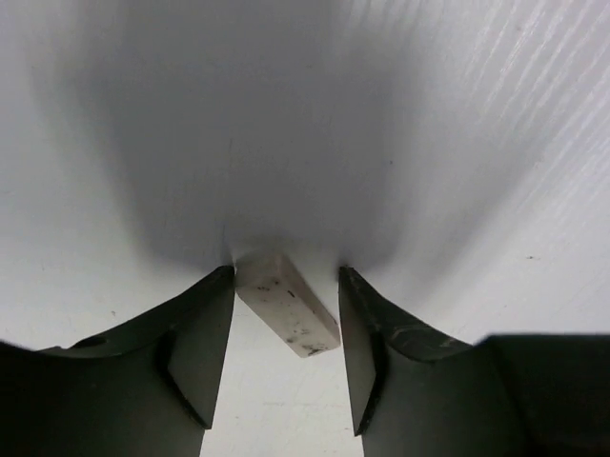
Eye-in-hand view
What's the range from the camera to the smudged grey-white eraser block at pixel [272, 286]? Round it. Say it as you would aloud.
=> Fourteen centimetres
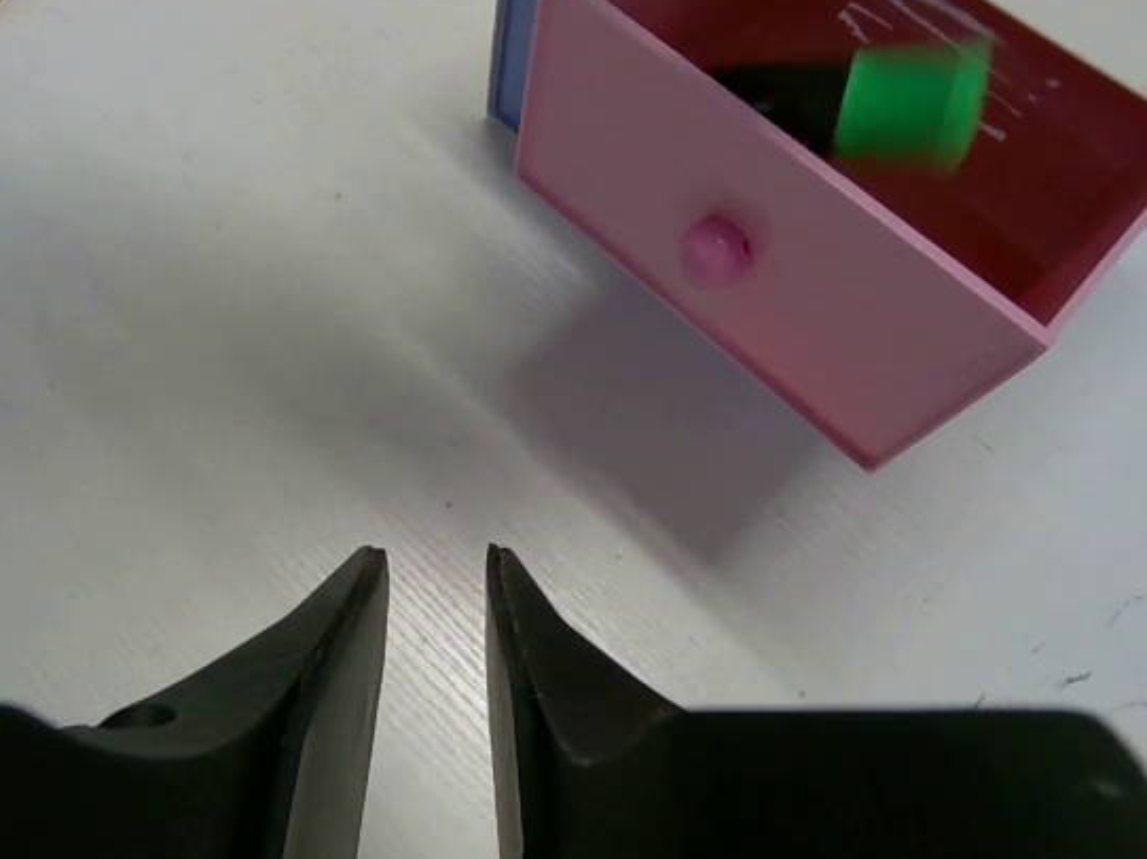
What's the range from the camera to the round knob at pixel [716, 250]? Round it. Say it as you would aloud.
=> Twenty-two centimetres
